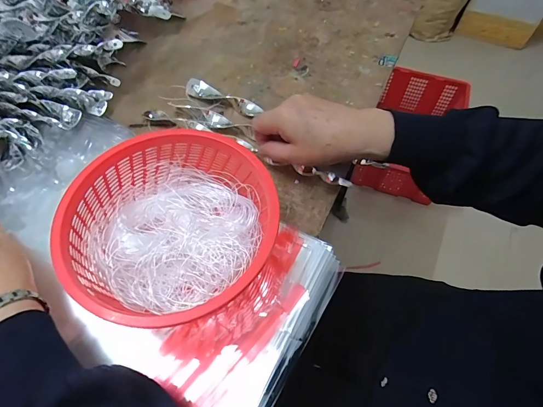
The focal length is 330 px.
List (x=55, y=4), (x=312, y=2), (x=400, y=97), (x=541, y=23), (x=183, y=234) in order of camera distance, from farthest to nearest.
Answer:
(x=541, y=23), (x=400, y=97), (x=312, y=2), (x=55, y=4), (x=183, y=234)

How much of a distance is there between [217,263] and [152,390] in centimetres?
11.0

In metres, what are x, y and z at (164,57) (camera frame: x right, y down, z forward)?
(-0.169, -0.231, 0.519)

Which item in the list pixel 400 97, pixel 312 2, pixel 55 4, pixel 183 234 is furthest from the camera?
pixel 400 97

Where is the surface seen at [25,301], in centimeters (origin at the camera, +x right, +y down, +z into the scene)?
(-19.4, 7.7, 25.8)

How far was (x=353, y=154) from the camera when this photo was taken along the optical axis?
32.8 cm

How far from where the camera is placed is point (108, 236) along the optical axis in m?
0.306

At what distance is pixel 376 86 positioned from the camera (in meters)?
0.479

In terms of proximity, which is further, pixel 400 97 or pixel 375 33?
pixel 400 97

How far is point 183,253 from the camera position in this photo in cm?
30.6

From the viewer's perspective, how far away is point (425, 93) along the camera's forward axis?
4.467ft

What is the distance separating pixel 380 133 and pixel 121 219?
267 mm

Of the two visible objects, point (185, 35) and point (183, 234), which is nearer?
point (183, 234)

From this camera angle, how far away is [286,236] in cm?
34.8

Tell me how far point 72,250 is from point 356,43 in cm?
49.6

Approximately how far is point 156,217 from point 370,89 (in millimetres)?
348

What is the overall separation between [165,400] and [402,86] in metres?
1.403

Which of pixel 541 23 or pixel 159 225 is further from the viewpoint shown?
pixel 541 23

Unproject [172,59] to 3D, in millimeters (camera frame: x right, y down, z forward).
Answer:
(-155, -226, 513)

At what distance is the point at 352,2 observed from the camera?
0.588 metres

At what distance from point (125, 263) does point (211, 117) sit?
0.226 meters

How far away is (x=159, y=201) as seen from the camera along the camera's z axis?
34.0cm

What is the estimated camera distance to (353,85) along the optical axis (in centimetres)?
48.1
